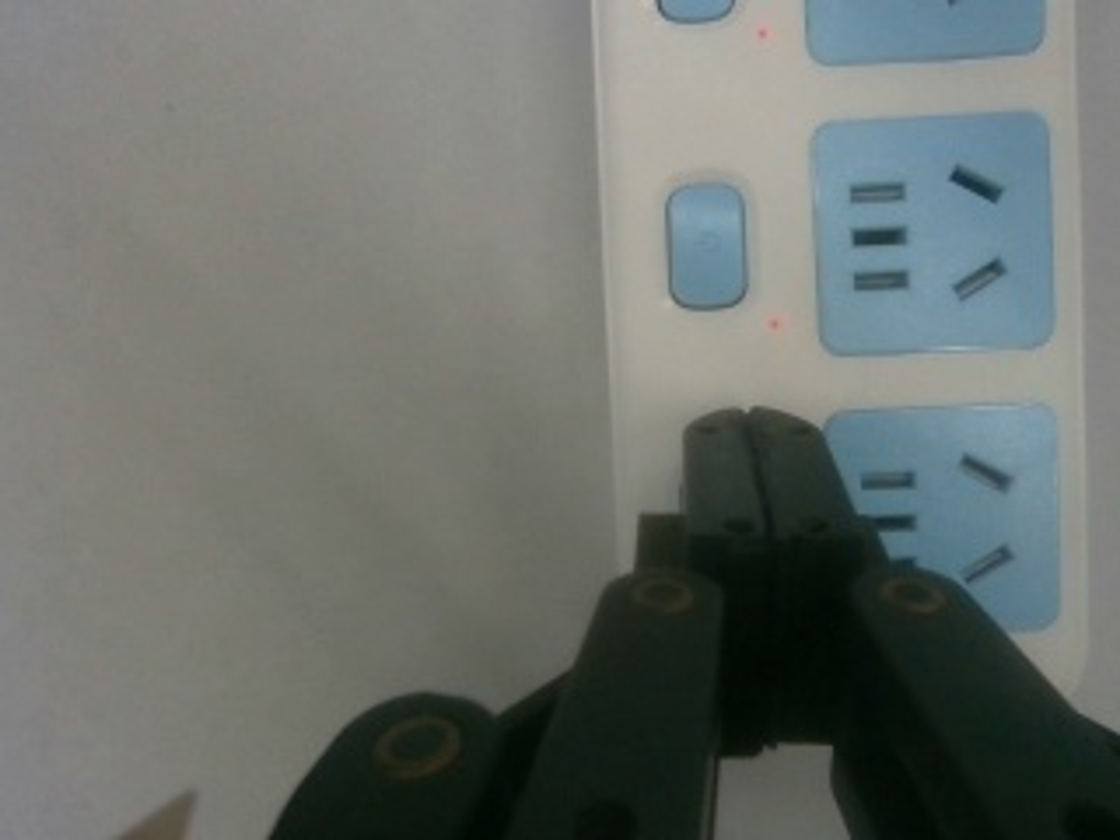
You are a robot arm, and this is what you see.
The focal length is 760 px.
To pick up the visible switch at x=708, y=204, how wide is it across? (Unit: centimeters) To fit around the visible switch at x=708, y=204, the fingers should spread 1.1 cm.
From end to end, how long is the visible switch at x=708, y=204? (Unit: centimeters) Measured along its longest side, the visible switch at x=708, y=204 is about 1.8 cm.
